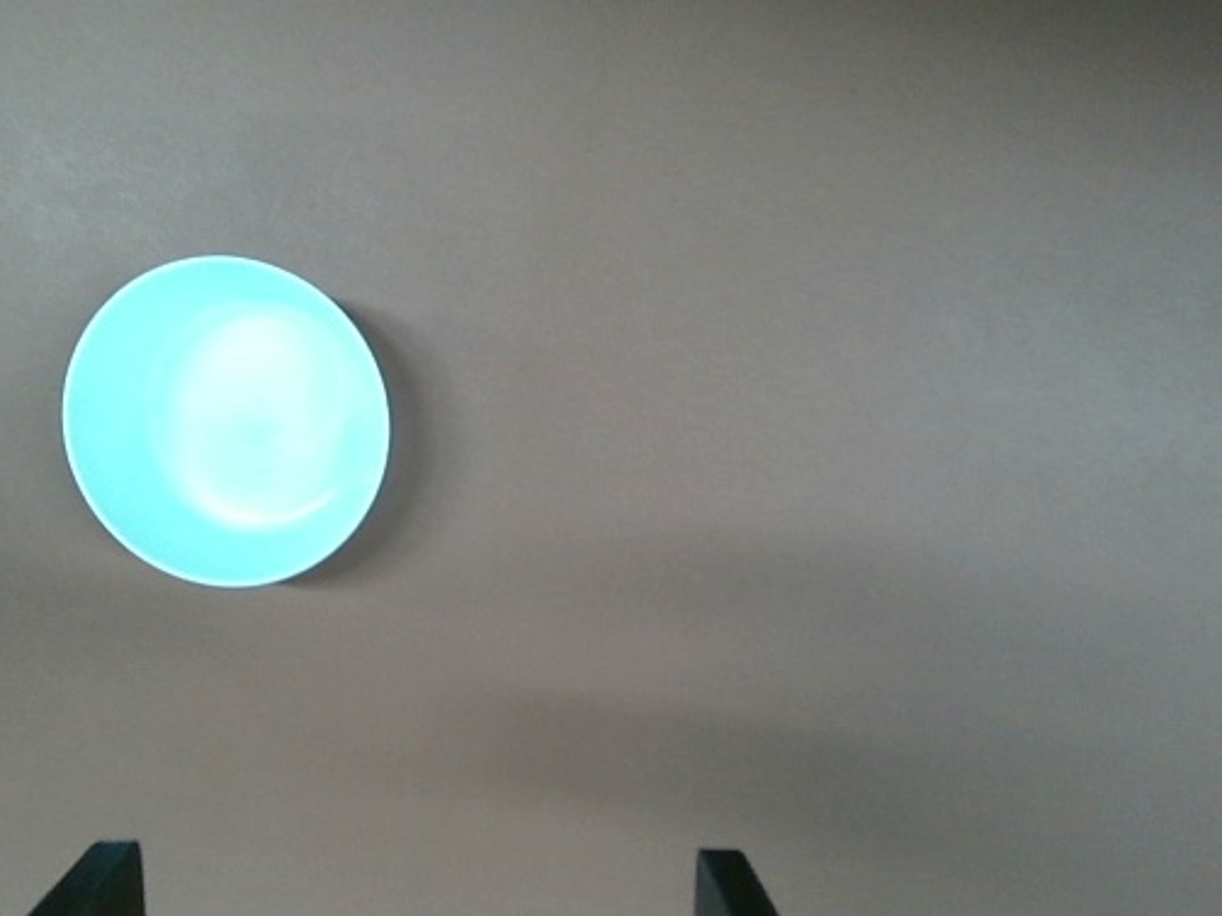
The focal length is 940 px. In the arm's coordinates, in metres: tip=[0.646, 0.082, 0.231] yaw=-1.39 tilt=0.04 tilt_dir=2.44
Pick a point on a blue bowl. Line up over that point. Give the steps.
Blue bowl: pixel (229, 421)
Spot straight below the gripper: (477, 589)
Error right in the picture ≈ -0.099 m
Error up in the picture ≈ 0.072 m
Picture right, in the arm's axes = (cos(yaw), sin(yaw)) = (cos(-1.39), sin(-1.39)) = (0.180, -0.984)
Picture up, in the arm's axes = (-sin(yaw), cos(yaw)) = (0.984, 0.180)
Move = error right × picture right + error up × picture up = -0.099 × (0.180, -0.984) + 0.072 × (0.984, 0.180) = (0.053, 0.110) m
Target = tip + move = (0.646, 0.082) + (0.053, 0.110) = (0.699, 0.192) m
Length of the move = √(0.053² + 0.110²) = 0.122 m
Lined up to begin with (within 0.02 m)? 0.122 ≥ 0.02, so no
